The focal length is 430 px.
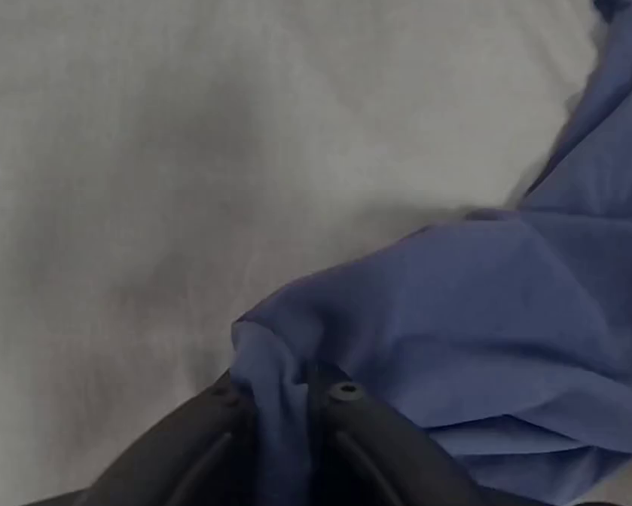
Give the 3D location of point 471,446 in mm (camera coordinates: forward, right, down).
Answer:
(133, 53, 67)

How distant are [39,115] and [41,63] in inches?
1.06

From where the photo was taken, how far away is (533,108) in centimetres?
18.6

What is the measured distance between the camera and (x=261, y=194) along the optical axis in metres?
0.149

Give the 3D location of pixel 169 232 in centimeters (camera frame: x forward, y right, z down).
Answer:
(14.0, -5.0, -0.6)

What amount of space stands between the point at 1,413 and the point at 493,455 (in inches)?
6.69

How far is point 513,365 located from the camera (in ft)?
0.448

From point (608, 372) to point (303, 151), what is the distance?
0.501 feet

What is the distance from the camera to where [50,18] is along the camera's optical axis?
0.149 meters

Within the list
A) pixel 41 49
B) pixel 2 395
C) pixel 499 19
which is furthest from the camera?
pixel 499 19

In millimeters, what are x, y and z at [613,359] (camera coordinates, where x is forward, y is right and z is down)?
(149, 122, 47)

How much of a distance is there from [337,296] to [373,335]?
1.7 centimetres

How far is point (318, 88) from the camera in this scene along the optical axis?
16.4cm

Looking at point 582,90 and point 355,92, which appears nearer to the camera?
point 355,92

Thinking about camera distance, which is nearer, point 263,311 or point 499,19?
point 263,311

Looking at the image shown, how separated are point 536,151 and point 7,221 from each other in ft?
0.735

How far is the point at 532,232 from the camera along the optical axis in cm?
14.9

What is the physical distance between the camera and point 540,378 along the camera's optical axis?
0.446ft

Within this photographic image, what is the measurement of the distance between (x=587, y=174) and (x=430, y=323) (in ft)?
0.371

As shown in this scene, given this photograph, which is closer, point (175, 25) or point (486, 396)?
point (486, 396)

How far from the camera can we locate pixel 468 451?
5.22 inches

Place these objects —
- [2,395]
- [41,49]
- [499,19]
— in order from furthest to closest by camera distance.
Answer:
[499,19] > [41,49] > [2,395]

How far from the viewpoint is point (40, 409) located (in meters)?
0.118
